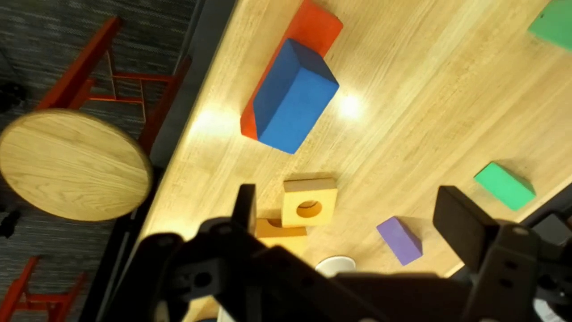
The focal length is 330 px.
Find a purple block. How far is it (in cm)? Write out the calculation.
Location: (404, 243)
Edge pixels: (387, 219), (415, 259)
Apparent span = √((415 - 387)² + (259 - 219)²) = 49 px
True span ≈ 7.6 cm
Depth = focal length × true span / apparent span = 330 × 7.6 / 49 = 51.2 cm
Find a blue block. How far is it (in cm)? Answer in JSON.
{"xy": [298, 87], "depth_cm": 25.5}
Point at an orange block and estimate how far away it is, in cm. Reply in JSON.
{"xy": [314, 28], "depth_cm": 30.5}
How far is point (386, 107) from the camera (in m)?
0.406
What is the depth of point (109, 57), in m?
1.173
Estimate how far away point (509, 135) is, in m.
0.459
